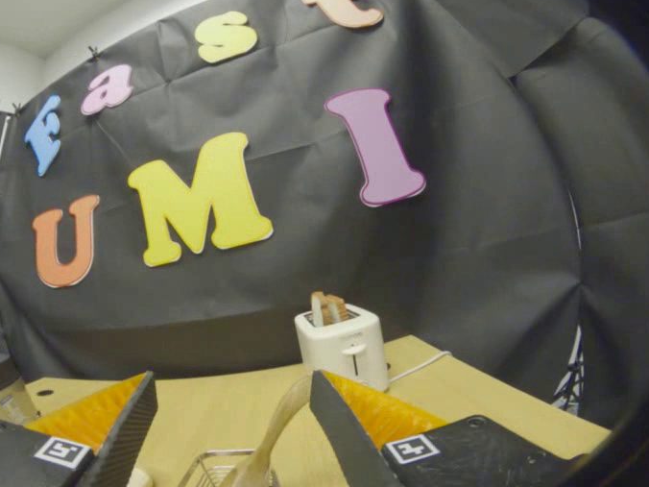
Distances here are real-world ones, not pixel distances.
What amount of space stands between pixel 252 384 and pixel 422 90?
2.918 ft

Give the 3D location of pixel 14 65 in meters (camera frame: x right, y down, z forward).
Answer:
(-1.680, -1.343, 0.881)

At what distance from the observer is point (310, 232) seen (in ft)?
2.274

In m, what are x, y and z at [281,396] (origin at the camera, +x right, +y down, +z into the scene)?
(-0.064, 0.331, 0.541)

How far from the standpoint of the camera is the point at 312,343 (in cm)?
45.6

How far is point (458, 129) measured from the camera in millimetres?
695

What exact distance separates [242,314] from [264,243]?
19.2 centimetres

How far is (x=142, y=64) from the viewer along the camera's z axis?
0.761m

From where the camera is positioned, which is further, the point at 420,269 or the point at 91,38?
the point at 91,38

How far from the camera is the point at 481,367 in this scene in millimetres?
688

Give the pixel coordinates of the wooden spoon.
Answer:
(274, 435)

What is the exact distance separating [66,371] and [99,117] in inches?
38.63

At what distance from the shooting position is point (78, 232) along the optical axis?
0.733m

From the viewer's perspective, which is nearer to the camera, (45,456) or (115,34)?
(45,456)

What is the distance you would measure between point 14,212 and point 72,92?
58.8 centimetres

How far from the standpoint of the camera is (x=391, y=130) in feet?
2.275

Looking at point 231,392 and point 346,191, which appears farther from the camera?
point 346,191

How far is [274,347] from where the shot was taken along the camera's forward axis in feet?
2.276
